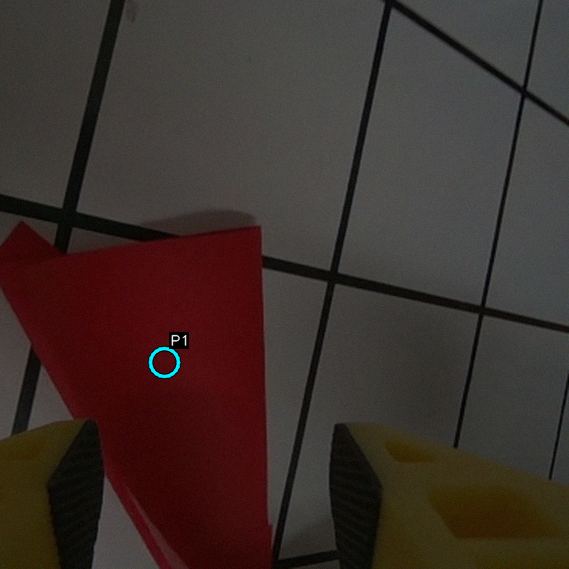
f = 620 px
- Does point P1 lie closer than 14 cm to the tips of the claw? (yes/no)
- yes
